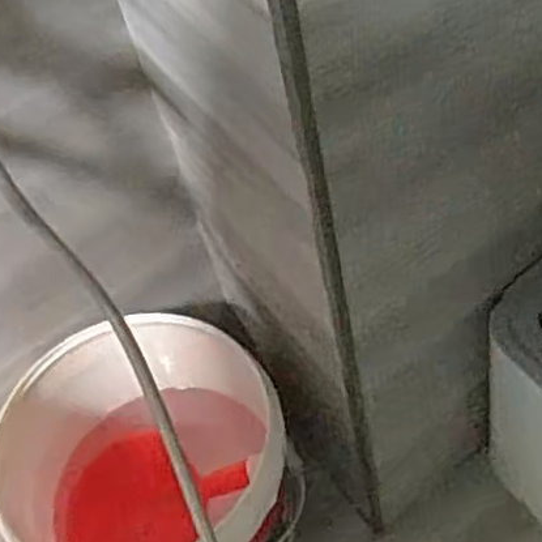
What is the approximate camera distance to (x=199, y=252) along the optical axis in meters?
1.111

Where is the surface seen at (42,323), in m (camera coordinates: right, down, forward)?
(-0.259, 0.059, 1.011)

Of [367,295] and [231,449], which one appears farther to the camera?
[231,449]

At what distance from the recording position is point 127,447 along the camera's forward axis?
3.815 ft

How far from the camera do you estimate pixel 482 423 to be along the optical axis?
3.775 ft

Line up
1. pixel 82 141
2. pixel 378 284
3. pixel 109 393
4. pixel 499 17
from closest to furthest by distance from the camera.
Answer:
pixel 499 17 < pixel 82 141 < pixel 378 284 < pixel 109 393

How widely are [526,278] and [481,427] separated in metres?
0.272

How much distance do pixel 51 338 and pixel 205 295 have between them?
23.1cm

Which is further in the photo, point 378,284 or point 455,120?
point 378,284

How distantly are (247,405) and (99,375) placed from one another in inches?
8.30

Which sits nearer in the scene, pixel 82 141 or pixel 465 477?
pixel 82 141

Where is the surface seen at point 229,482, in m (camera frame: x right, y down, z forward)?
(-0.049, 0.259, 1.064)

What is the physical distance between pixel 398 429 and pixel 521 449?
169 millimetres

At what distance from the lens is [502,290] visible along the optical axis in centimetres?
100.2

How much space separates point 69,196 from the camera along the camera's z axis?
3.206 ft

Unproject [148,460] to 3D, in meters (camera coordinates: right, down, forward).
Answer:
(-0.160, 0.251, 1.164)

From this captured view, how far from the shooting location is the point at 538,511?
1.156 meters

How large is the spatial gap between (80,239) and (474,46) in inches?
21.54

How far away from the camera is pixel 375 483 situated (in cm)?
121.4

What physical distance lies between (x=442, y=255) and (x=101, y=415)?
49.4 centimetres

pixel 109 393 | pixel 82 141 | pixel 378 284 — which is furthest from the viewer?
pixel 109 393

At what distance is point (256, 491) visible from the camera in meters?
0.947

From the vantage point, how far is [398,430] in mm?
1179
